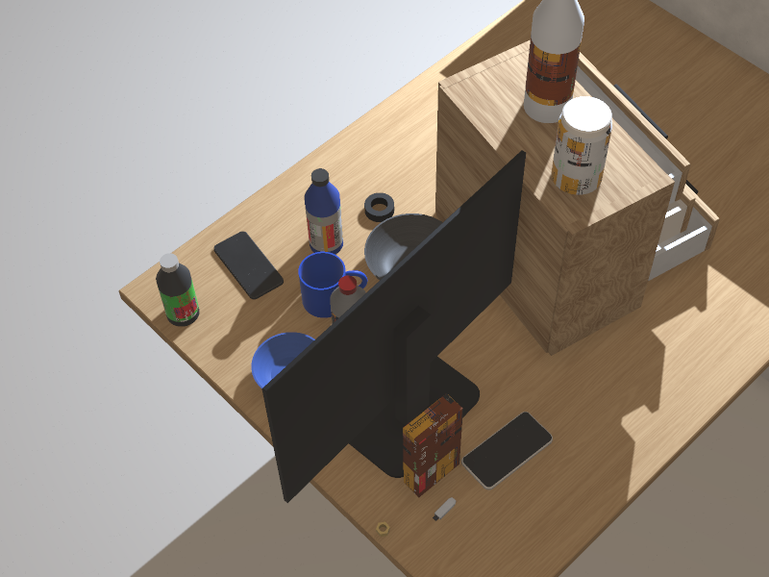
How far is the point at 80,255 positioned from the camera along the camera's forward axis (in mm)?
3364

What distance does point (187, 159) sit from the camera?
355.6 cm

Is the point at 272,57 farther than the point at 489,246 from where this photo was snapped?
Yes

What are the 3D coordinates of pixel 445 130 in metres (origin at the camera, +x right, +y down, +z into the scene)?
(0.102, -0.265, 2.058)

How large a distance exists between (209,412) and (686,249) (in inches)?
54.72

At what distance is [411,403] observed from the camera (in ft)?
6.450

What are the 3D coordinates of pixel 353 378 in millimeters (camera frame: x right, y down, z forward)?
(-46, 131, 1793)

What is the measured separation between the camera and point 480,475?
1.963 meters

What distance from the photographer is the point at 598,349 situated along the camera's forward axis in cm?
210.4

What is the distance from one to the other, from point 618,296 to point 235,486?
125.3 centimetres

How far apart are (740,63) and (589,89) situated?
1.927ft

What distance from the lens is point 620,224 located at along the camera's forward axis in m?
1.880

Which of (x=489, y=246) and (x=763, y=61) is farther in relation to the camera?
(x=763, y=61)

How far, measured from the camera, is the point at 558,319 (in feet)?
6.592

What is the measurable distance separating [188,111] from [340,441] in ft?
6.547

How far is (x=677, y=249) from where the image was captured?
2.130 m

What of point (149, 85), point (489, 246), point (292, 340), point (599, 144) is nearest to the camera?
point (599, 144)
